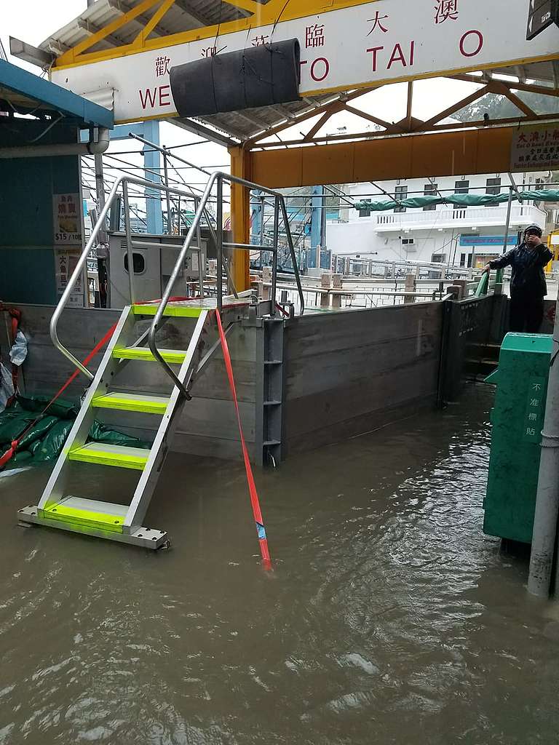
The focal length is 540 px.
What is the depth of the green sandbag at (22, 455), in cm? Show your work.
Endpoints: (7, 464), (34, 464)
Physical size: about 25.3 cm
Apparent size = 34 - 7 = 27 px
Depth = focal length * physical size / apparent size = 540 * 25.3 / 27 = 506.0 cm
